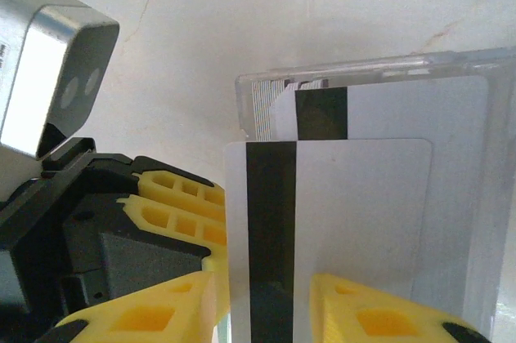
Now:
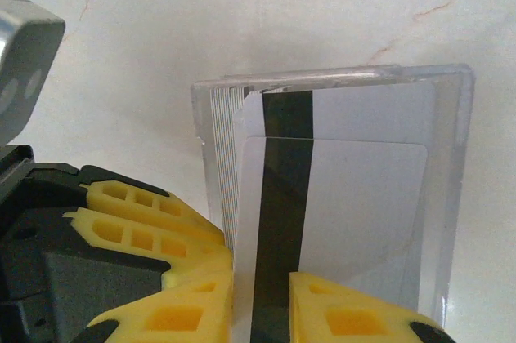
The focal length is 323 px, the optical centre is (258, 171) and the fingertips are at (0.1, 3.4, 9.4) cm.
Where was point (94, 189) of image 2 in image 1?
[145, 178]
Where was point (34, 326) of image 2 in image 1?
[93, 298]
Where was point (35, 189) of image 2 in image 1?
[94, 176]
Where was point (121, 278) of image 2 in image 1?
[165, 261]
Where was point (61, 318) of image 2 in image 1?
[114, 293]
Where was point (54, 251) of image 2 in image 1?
[108, 232]
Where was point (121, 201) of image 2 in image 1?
[168, 189]
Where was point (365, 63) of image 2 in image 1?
[418, 49]
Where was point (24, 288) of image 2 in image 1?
[84, 264]
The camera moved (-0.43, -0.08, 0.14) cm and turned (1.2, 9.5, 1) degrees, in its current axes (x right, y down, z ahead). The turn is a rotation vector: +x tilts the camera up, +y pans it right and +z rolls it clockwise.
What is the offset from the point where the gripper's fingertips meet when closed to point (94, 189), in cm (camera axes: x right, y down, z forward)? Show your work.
Same point in image 1: (145, 178)
Lens distortion: small, but the shift is too small to rely on once the turn is undone
Depth by eye ≈ 12.7 cm
Right of the camera = (x - centre x) · depth / focal length = (94 - 258) · 12.7 / 323 = -6.4 cm
Down from the camera = (y - centre y) · depth / focal length = (189 - 171) · 12.7 / 323 = 0.7 cm
From the fingertips = (right, down, depth) - fingertips = (-6.4, 0.7, 12.7) - (0.1, 3.4, 9.4) = (-6.5, -2.7, 3.3) cm
Would closing now pinch that exact spot? no
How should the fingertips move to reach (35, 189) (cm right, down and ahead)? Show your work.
Same point in image 1: (94, 176)
Lens distortion: small, but the shift is too small to rely on once the turn is undone
Depth by eye ≈ 11.8 cm
Right of the camera ≈ -8.3 cm
Down from the camera ≈ 0.6 cm
From the fingertips = (right, down, depth) - fingertips = (-8.3, 0.6, 11.8) - (0.1, 3.4, 9.4) = (-8.4, -2.8, 2.4) cm
Would closing now pinch that exact spot? no
